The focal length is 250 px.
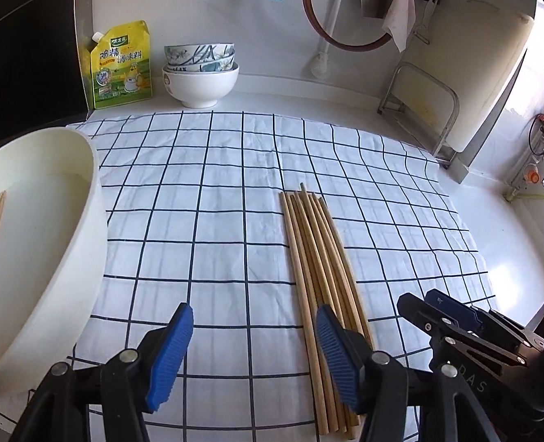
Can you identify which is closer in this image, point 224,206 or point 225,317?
point 225,317

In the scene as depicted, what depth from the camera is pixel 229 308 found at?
185mm

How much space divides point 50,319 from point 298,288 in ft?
0.61

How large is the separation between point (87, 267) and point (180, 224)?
109mm

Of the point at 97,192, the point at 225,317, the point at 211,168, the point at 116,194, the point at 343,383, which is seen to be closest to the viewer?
the point at 343,383

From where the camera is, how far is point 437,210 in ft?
1.09

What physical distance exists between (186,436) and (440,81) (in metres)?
0.64

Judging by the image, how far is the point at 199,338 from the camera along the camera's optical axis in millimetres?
164

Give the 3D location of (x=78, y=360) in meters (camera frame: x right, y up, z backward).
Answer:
(-0.148, -0.103, -0.126)

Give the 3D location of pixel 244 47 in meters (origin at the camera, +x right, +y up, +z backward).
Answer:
(-0.048, 0.357, -0.419)

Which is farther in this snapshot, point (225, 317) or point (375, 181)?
point (375, 181)

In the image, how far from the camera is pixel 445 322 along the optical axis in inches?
4.63

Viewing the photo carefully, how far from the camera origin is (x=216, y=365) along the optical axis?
0.503 feet

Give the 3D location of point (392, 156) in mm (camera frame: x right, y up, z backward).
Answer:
(210, 115, -390)

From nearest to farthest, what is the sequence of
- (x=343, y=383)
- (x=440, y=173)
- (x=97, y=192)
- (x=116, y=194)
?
(x=343, y=383)
(x=97, y=192)
(x=116, y=194)
(x=440, y=173)

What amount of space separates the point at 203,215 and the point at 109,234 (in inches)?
3.84

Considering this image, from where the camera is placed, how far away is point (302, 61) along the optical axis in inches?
18.20

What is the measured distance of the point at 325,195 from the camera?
29.7 cm

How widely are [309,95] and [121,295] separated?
0.54m

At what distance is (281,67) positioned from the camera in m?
0.47

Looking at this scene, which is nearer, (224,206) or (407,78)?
(224,206)

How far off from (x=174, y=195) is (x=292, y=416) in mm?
236

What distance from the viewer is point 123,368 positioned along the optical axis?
5.9 centimetres
